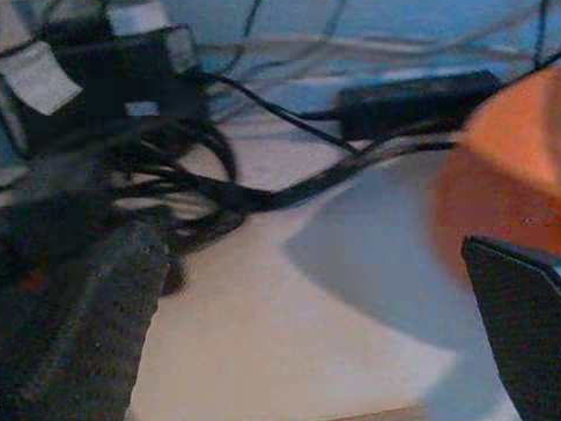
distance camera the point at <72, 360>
About 65 mm

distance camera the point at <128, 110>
About 410 mm

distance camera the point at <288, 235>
About 299 mm

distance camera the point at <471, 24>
About 385 mm

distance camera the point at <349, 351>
About 208 mm

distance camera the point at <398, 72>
About 421 mm

